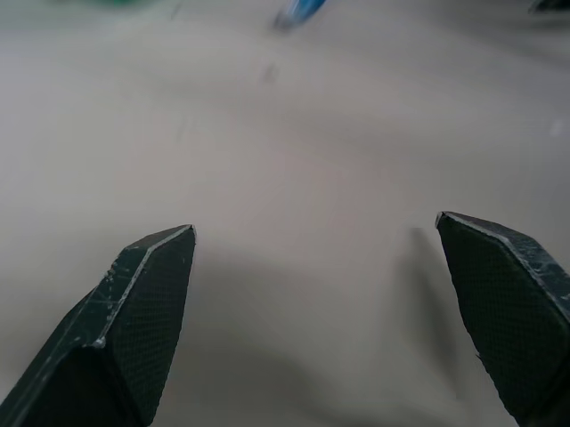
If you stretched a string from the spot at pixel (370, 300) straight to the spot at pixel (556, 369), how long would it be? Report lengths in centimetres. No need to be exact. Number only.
5

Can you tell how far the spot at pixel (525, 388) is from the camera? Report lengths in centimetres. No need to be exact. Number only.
6

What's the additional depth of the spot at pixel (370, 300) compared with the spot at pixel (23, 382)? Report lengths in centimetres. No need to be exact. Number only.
5

